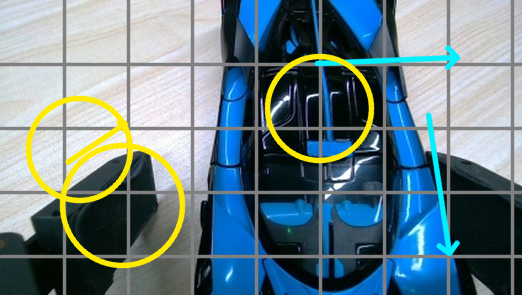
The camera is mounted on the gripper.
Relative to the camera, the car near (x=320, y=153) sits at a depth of 2.8 in.
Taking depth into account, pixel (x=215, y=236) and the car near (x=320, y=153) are 1.4 in apart.
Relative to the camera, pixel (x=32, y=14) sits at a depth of 5.6 in.
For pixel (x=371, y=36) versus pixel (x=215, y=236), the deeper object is pixel (x=371, y=36).
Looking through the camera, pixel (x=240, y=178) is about 3.1 in away.
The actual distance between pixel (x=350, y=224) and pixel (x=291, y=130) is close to 1.2 in.
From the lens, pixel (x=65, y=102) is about 4.7 in away.
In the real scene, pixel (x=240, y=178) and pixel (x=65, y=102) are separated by 3.8 in, point to point.
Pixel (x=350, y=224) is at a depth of 2.8 in.
